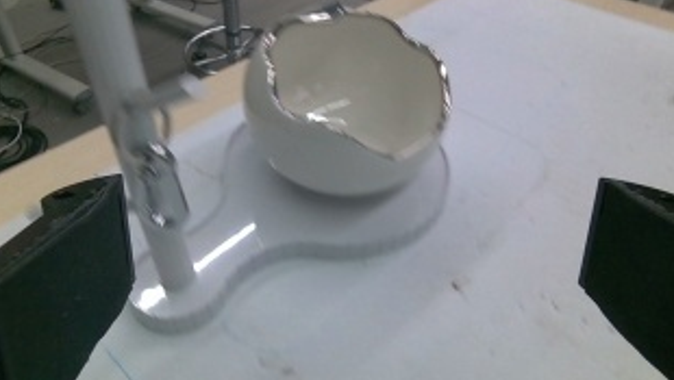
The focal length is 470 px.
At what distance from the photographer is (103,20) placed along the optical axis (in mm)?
155

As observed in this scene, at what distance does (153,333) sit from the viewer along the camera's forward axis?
259 millimetres

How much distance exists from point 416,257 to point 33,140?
1353 mm

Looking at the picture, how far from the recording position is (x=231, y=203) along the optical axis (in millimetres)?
314

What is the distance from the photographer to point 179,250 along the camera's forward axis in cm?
25.2

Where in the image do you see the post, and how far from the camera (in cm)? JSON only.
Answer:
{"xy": [120, 105], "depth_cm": 17.7}

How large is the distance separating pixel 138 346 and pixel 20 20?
2084mm

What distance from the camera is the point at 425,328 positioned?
0.28m

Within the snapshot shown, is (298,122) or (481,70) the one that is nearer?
(298,122)

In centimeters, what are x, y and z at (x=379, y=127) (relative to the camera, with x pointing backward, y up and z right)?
(-34.9, 4.7, 3.1)

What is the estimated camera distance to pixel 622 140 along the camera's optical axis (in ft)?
1.36

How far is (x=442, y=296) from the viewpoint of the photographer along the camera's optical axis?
0.955 feet

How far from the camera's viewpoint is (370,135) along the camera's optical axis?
35.1 cm

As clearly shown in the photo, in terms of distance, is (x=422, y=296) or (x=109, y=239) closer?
(x=109, y=239)

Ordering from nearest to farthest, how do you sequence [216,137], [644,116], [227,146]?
[227,146] → [216,137] → [644,116]

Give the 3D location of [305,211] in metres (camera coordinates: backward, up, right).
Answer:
(-0.313, -0.014, -0.021)

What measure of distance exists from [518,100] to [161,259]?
1.147 ft

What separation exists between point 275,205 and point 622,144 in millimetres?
302
